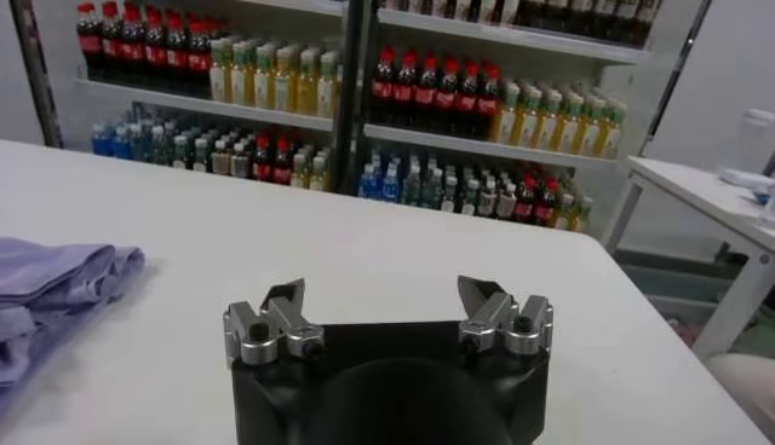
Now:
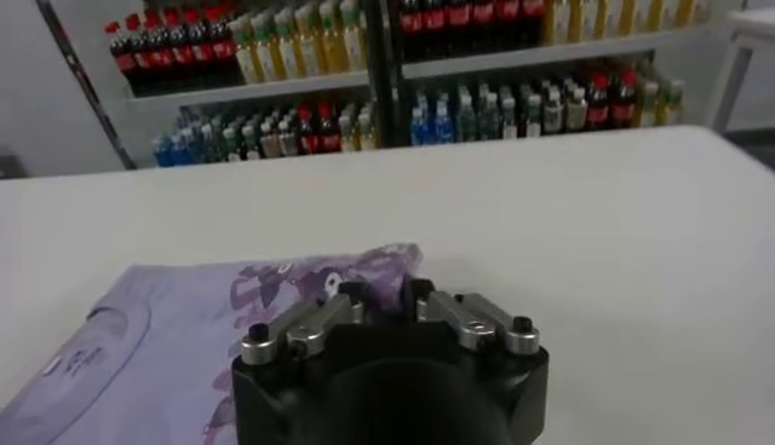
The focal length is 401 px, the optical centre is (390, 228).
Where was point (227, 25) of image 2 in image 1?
[208, 42]
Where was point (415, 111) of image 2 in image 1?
[368, 167]
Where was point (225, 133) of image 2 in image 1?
[177, 139]
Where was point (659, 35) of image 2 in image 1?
[579, 158]
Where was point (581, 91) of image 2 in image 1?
[513, 186]
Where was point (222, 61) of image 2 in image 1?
[194, 72]
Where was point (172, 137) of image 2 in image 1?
[117, 128]
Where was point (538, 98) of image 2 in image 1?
[476, 183]
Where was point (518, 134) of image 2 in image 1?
[455, 210]
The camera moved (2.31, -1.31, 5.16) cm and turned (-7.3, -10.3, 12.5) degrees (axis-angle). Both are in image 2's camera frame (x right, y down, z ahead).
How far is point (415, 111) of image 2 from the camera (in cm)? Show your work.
Same point in image 1: (368, 167)
Lens distortion: small
With the camera's turn undone = (368, 167) rotated by (7.3, 10.3, -12.5) degrees = (421, 112)
Shift in x = 421 − 415 = 6 px, too small to triangulate
Estimated depth ≈ 134.0 cm
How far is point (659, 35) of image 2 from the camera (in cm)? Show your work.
Same point in image 1: (579, 158)
Lens distortion: small
With the camera's turn undone = (579, 158) rotated by (7.3, 10.3, -12.5) degrees = (656, 39)
Shift in y = 39 − 35 = 4 px, too small to triangulate
Estimated depth ≈ 114.1 cm
